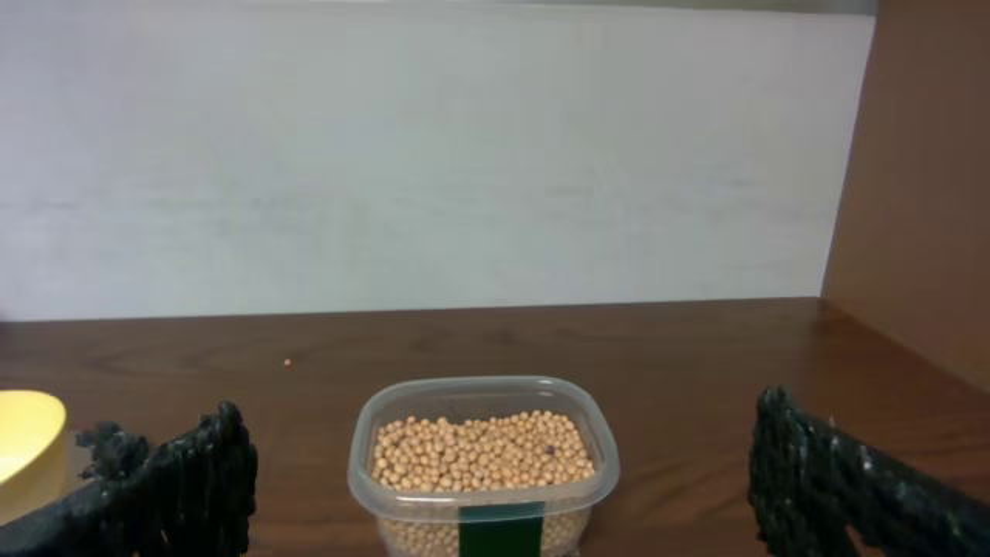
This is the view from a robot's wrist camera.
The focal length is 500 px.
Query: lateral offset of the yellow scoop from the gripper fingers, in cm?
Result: 28.8 centimeters left
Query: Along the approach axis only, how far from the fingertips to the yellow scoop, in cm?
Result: ~17.5 centimeters
